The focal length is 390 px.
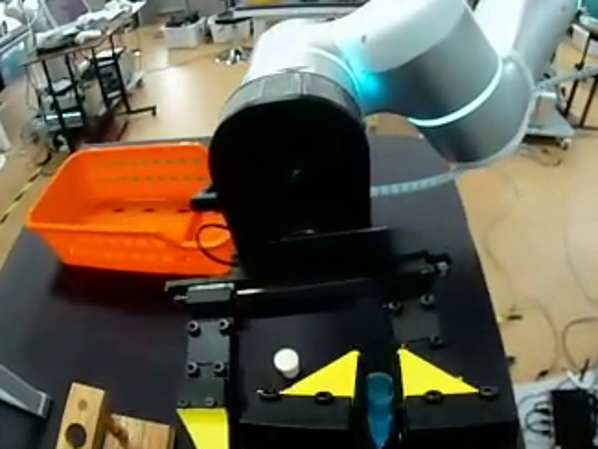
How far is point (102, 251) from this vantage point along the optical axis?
43.0 centimetres

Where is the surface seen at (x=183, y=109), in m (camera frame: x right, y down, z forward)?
(-0.778, -0.729, 2.403)

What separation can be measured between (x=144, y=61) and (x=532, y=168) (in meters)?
3.270

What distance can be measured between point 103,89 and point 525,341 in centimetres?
273.7

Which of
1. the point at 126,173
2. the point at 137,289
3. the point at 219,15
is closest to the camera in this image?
the point at 137,289

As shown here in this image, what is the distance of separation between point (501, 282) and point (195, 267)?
1216mm

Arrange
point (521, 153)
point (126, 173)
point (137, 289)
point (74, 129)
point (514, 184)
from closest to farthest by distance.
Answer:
point (137, 289) → point (126, 173) → point (514, 184) → point (521, 153) → point (74, 129)

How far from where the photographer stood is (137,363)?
371 mm

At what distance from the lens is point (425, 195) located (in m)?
0.516

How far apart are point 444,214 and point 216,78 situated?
2595 mm

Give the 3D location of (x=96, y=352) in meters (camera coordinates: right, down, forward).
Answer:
(-0.233, 0.141, 0.381)

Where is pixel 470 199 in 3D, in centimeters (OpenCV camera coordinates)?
(74.7, -10.7, 159.9)

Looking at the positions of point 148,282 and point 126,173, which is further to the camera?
point 126,173

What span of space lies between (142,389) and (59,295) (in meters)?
0.191

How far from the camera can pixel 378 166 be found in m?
0.569

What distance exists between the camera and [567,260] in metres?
1.313

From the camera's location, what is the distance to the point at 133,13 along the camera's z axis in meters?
1.844

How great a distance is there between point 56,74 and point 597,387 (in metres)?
3.265

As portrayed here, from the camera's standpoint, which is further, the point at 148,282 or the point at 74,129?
the point at 74,129

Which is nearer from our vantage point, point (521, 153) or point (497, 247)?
point (497, 247)

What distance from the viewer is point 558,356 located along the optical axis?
1034 millimetres

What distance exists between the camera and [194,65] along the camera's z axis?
2.954 meters

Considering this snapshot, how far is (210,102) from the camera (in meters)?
2.427
